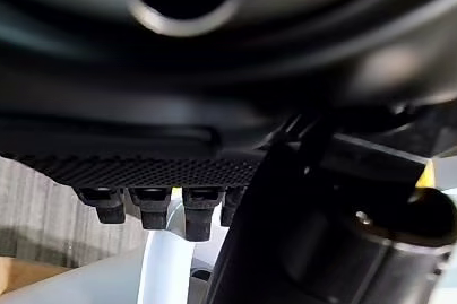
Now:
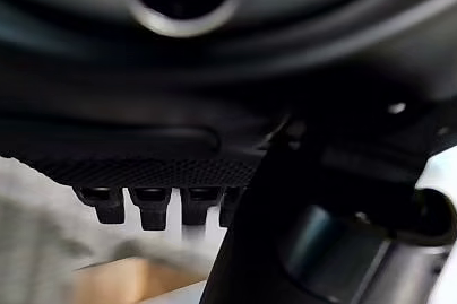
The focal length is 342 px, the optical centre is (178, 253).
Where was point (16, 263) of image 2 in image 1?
out of view
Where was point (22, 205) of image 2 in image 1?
out of view
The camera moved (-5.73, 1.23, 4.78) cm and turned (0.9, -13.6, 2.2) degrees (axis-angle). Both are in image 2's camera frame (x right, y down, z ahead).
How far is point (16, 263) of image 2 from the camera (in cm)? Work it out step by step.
In image 1: out of view, so can't triangulate
Depth by eye ~ 50.6 cm
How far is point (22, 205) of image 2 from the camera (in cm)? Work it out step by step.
In image 1: out of view, so can't triangulate
Depth by eye ~ 52.4 cm
